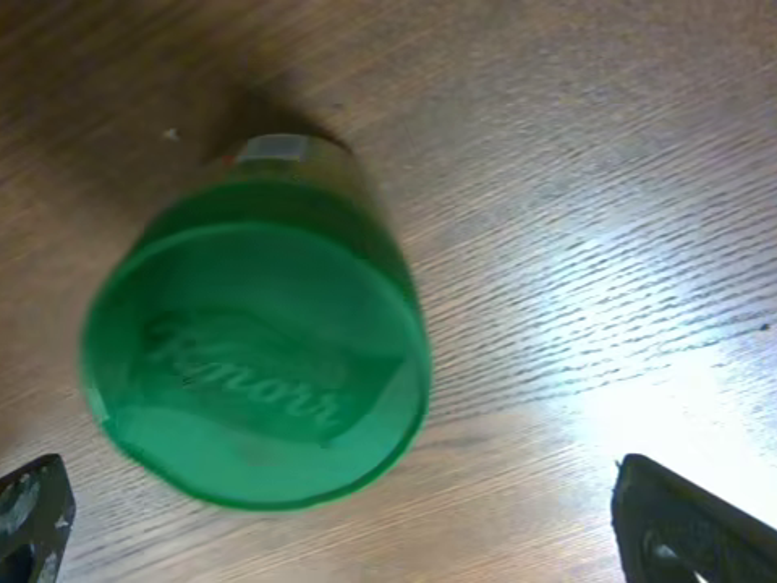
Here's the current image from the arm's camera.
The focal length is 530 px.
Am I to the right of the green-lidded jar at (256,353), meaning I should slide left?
Yep

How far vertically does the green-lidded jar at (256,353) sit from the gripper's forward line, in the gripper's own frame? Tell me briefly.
About 2.1cm up.

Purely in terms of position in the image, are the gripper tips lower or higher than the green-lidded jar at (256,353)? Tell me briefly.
The gripper tips are lower in the image.

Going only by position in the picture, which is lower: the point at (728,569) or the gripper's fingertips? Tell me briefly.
The point at (728,569) is lower in the picture.

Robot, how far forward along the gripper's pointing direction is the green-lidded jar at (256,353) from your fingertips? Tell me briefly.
Around 1.0cm forward.

